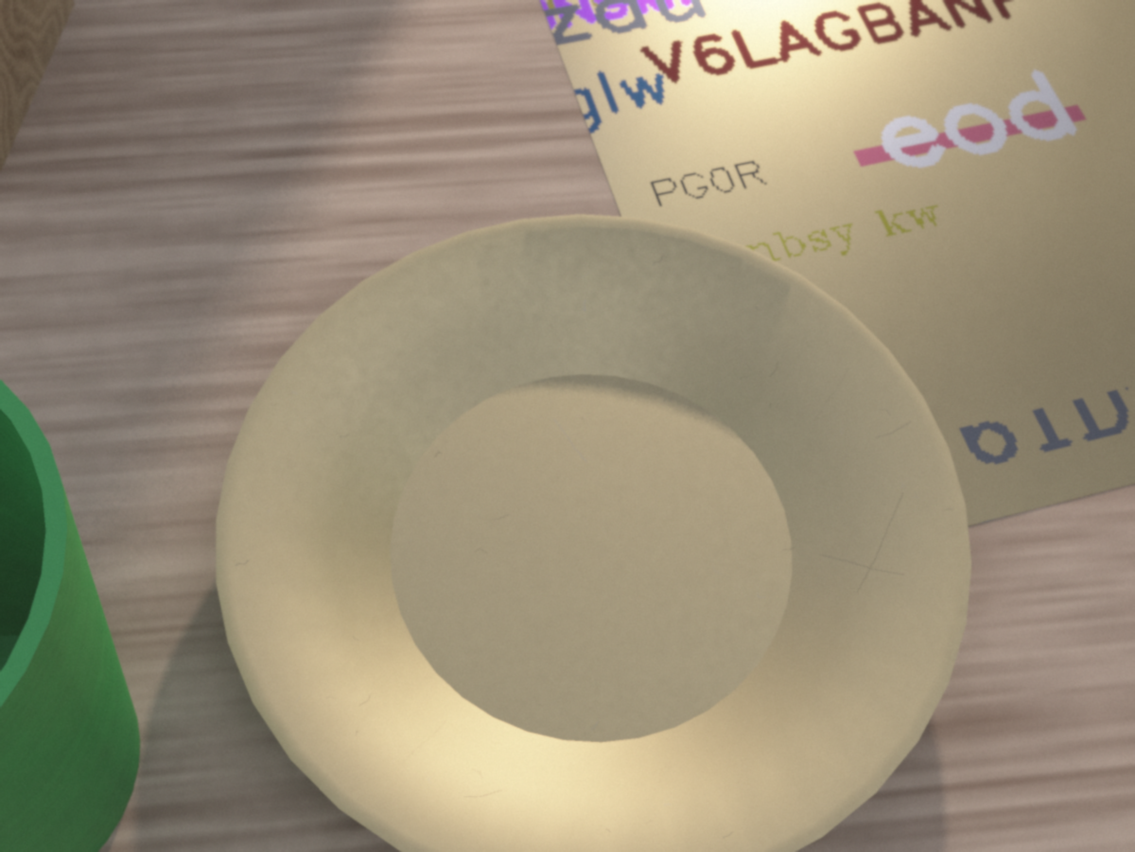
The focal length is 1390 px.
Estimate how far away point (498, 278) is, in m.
0.321
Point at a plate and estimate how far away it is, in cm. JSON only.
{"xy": [592, 547], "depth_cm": 30.1}
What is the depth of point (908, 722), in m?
0.266
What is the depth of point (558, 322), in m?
0.322
